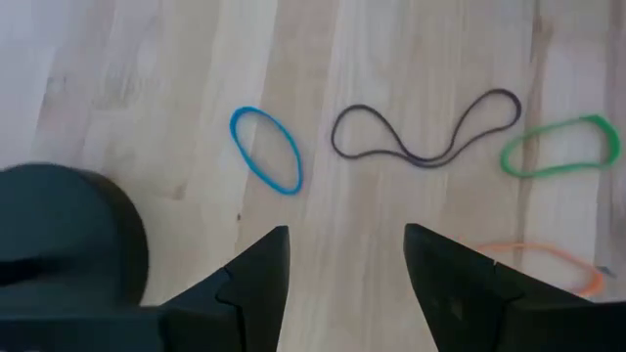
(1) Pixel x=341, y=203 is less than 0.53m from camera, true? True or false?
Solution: true
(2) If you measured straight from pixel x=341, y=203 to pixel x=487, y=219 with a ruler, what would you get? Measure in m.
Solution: Roughly 0.096m in a straight line.
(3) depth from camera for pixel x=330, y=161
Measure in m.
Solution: The camera is 0.225m from pixel x=330, y=161.
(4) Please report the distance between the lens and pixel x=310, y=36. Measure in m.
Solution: It's roughly 0.239m from the lens.
